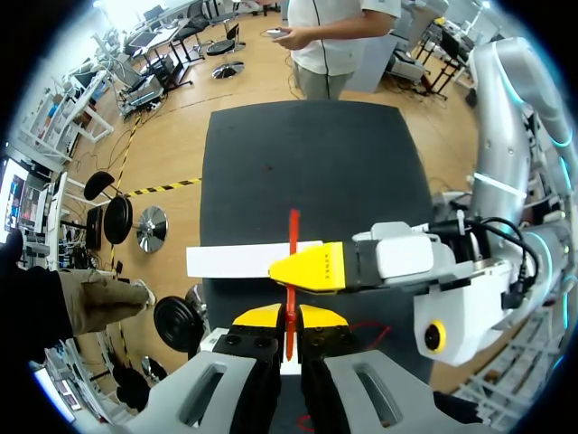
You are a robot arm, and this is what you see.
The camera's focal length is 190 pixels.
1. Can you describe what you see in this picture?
Your gripper and another robot arm with yellow-tipped fingers meet at a thin red object above a dark table, with a white strip nearby and people, stools and lab equipment around the room.
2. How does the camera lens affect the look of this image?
It's a wide fisheye view with curved distortion and dark corners.
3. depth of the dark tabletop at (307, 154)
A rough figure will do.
Around 51 centimeters.
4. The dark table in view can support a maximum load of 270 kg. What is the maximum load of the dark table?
270 kg
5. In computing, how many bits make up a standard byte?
Eight bits
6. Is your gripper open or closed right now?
Closed on a red object
